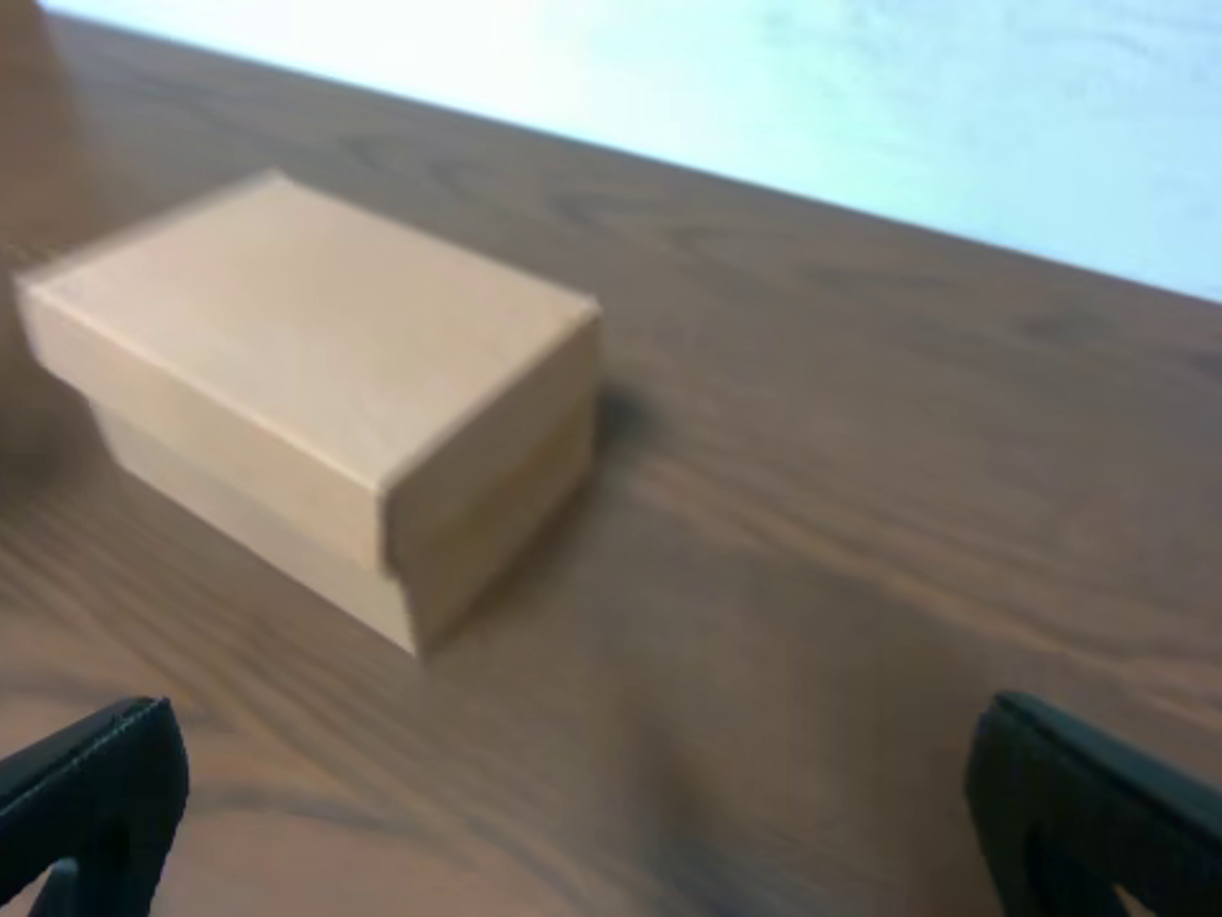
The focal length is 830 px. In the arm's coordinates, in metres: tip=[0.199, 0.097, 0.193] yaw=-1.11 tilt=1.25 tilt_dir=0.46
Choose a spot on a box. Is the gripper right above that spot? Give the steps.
Box: pixel (332, 373)
Spot straight below the gripper: below the image
Error right in the image ≈ -0.086 m
Error up in the image ≈ 0.193 m
Image right, in the arm's axes = (cos(yaw), sin(yaw)) = (cos(-1.11), sin(-1.11)) = (0.445, -0.896)
Image up, in the arm's axes = (-sin(yaw), cos(yaw)) = (0.896, 0.445)
Move = error right × image right + error up × image up = -0.086 × (0.445, -0.896) + 0.193 × (0.896, 0.445) = (0.135, 0.163) m
Target = tip + move = (0.199, 0.097) + (0.135, 0.163) = (0.334, 0.260) m
Distance to move = √(0.135² + 0.163²) = 0.212 m
Lined up (within 0.02 m)? 0.212 ≥ 0.02, so no
